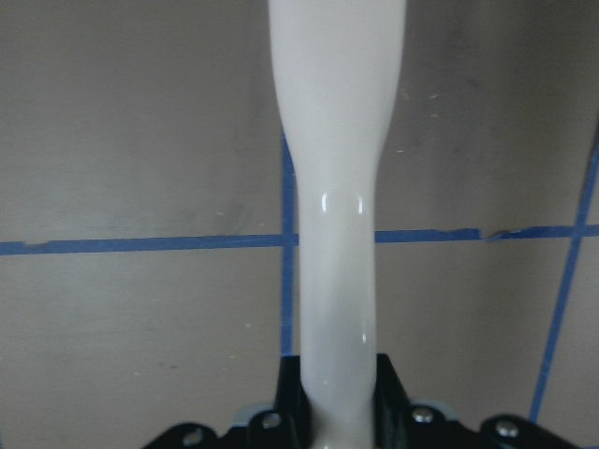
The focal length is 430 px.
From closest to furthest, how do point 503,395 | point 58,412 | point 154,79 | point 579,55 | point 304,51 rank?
1. point 304,51
2. point 154,79
3. point 579,55
4. point 58,412
5. point 503,395

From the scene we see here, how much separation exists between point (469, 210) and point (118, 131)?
263mm

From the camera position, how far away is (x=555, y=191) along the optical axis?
33.9 centimetres

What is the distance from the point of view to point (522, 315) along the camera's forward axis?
376 millimetres

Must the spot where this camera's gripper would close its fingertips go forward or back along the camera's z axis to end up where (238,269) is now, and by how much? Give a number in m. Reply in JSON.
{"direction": "forward", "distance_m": 0.175}

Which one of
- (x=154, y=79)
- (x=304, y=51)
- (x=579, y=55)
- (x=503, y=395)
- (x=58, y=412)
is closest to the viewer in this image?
(x=304, y=51)

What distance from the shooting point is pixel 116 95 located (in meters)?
0.286

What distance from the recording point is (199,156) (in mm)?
305

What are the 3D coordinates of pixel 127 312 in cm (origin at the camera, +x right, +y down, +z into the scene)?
(-13.5, 6.8, 33.8)

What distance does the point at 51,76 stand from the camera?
27.9cm

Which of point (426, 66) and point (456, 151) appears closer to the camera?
point (426, 66)

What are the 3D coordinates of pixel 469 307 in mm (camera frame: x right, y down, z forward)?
(143, 69, 368)

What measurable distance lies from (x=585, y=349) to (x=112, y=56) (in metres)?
0.456

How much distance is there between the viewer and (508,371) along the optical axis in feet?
1.295

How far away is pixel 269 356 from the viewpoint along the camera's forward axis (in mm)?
364

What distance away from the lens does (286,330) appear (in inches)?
14.09

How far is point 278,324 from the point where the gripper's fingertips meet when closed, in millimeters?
198

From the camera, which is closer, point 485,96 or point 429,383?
point 485,96

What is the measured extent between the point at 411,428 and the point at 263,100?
0.238 m

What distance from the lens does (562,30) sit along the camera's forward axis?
0.981 ft

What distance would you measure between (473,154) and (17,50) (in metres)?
0.317

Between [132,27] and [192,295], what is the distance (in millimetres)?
192

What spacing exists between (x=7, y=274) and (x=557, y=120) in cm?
42.2

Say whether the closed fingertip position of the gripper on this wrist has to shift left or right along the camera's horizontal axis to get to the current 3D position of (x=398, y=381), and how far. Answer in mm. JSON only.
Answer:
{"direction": "right", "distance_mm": 18}

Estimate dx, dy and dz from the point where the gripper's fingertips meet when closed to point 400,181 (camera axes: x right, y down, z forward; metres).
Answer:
(0.062, -0.091, 0.165)

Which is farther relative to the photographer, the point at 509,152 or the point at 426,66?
the point at 509,152

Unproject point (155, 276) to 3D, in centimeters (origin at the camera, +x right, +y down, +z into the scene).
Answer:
(-11.0, 3.8, 33.1)
